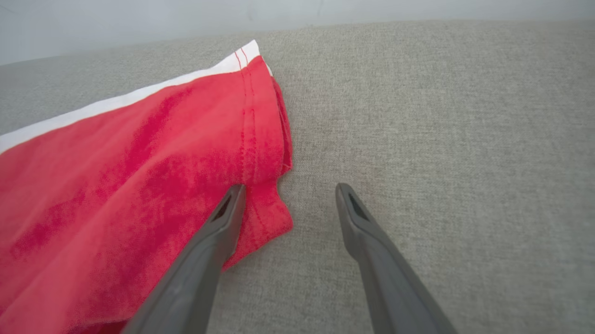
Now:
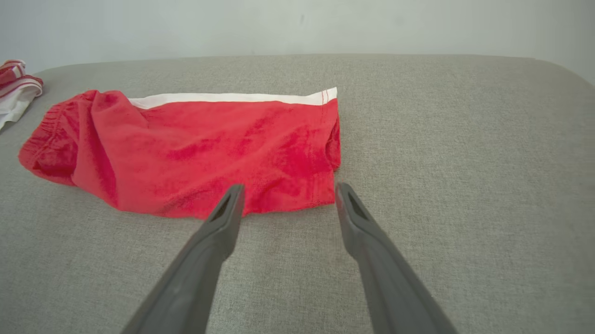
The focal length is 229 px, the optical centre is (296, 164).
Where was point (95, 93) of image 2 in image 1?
out of view
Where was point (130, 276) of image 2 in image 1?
out of view
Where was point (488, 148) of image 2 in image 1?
out of view
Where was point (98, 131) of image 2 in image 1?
out of view
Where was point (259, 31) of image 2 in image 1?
out of view
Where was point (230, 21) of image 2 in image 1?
out of view
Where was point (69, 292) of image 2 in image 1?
out of view
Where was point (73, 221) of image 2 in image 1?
out of view
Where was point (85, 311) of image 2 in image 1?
out of view
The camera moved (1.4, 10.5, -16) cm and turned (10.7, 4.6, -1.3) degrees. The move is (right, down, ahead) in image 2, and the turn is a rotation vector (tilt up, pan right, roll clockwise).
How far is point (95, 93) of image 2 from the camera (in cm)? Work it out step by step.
In image 1: out of view, so can't triangulate
Depth ≈ 23.3 cm
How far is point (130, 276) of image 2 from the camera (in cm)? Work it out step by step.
In image 1: out of view, so can't triangulate
Depth ≈ 17.7 cm
